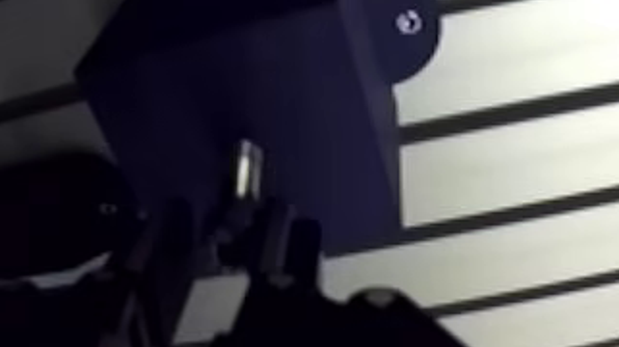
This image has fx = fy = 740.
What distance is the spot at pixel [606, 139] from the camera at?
I'd say 27.6 centimeters.
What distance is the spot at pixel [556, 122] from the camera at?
I'd say 27.3 centimeters.
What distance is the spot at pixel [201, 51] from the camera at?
I'd say 18.6 centimeters.
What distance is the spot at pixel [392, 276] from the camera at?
I'd say 32.6 centimeters.
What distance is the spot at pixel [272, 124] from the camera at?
I'd say 19.8 centimeters.
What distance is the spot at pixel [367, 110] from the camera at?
I'd say 19.3 centimeters.
